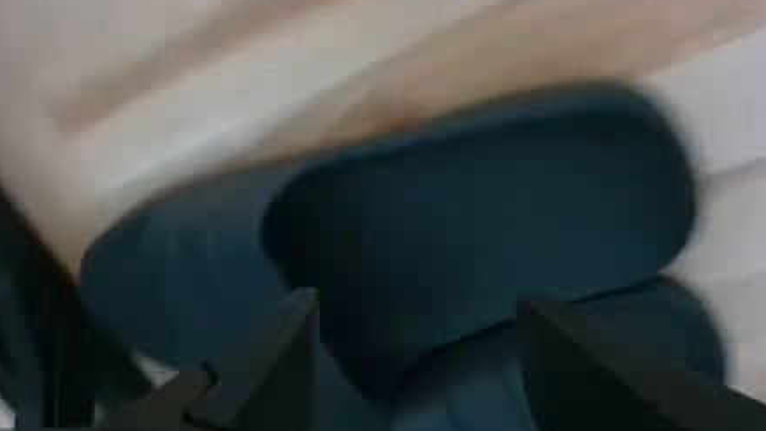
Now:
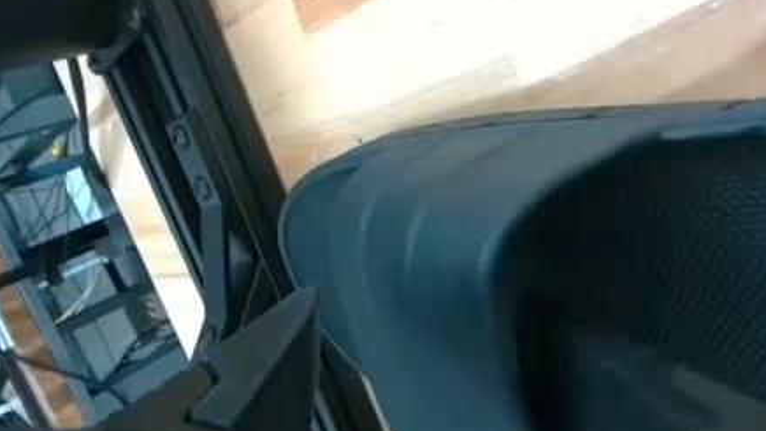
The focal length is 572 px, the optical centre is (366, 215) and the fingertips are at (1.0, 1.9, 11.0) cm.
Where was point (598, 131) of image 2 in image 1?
[286, 169]
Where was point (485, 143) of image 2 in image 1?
[231, 185]
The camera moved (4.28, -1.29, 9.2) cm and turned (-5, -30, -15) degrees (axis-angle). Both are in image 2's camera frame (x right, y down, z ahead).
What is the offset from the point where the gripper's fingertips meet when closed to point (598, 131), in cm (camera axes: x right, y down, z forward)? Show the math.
Same point in image 1: (286, 169)
Lens distortion: small, but the shift is too small to rely on once the turn is undone
Depth ~ 9.8 cm
Right of the camera = (x - centre x) * depth / focal length = (598 - 366) * 9.8 / 572 = 4.0 cm
Down from the camera = (y - centre y) * depth / focal length = (131 - 215) * 9.8 / 572 = -1.4 cm
From the fingertips = (right, down, depth) - fingertips = (4.0, -1.4, 9.8) - (1.0, 1.9, 11.0) = (3.0, -3.3, -1.2) cm
Between the fingers? no
